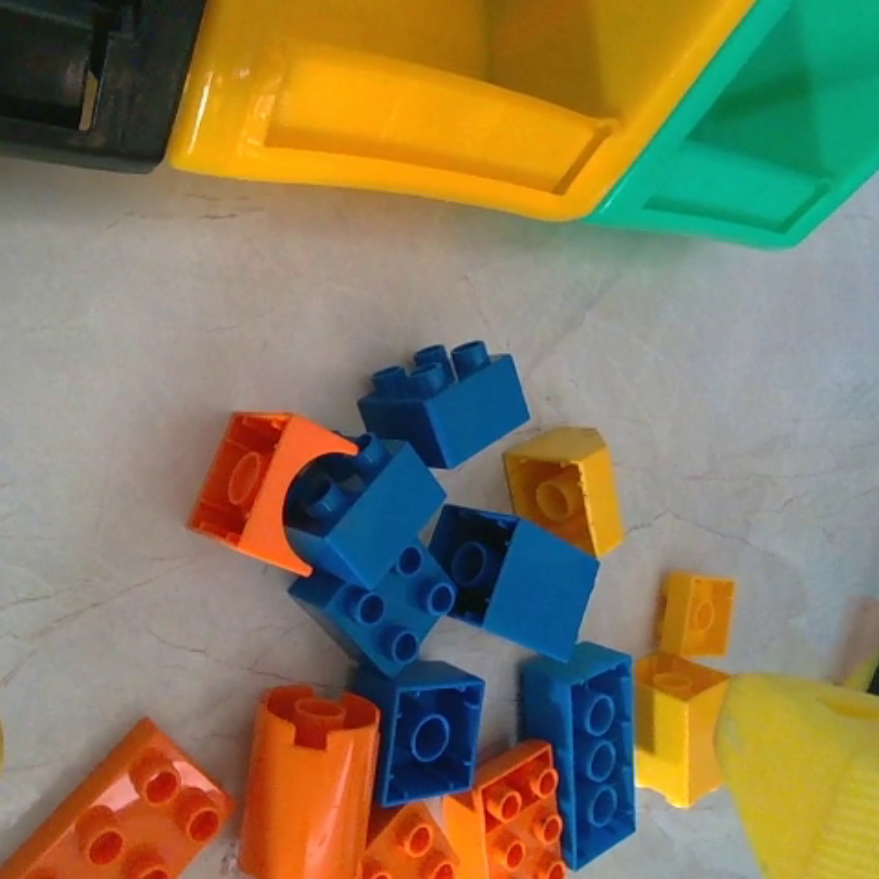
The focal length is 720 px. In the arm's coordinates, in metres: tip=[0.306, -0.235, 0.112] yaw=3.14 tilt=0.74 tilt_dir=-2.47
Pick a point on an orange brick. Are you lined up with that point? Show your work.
Orange brick: at (147, 810)
Where the gripper would land if lowered straight down: (126, 587)
Error right in the picture ≈ 0.001 m
Error up in the picture ≈ -0.050 m
Picture right, in the arm's axes = (cos(yaw), sin(yaw)) = (cos(3.14), sin(3.14)) = (-1.000, 0.002)
Picture up, in the arm's axes = (-sin(yaw), cos(yaw)) = (-0.002, -1.000)
Move = error right × picture right + error up × picture up = 0.001 × (-1.000, 0.002) + (-0.050) × (-0.002, -1.000) = (-0.001, 0.050) m
Target = tip + move = (0.306, -0.235) + (-0.001, 0.050) = (0.305, -0.185) m
Length of the move = √((-0.001)² + 0.050²) = 0.050 m
Lined up (within 0.02 m)? 0.050 ≥ 0.02, so no
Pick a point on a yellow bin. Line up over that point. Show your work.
Yellow bin: at (510, 105)
Where the gripper would land if lowered straight down: (126, 587)
Error right in the picture ≈ 0.071 m
Error up in the picture ≈ 0.109 m
Picture right, in the arm's axes = (cos(yaw), sin(yaw)) = (cos(3.14), sin(3.14)) = (-1.000, 0.002)
Picture up, in the arm's axes = (-sin(yaw), cos(yaw)) = (-0.002, -1.000)
Move = error right × picture right + error up × picture up = 0.071 × (-1.000, 0.002) + 0.109 × (-0.002, -1.000) = (-0.071, -0.109) m
Target = tip + move = (0.306, -0.235) + (-0.071, -0.109) = (0.235, -0.344) m
Length of the move = √((-0.071)² + (-0.109)²) = 0.130 m
Lined up already (within 0.02 m)? 0.130 ≥ 0.02, so no
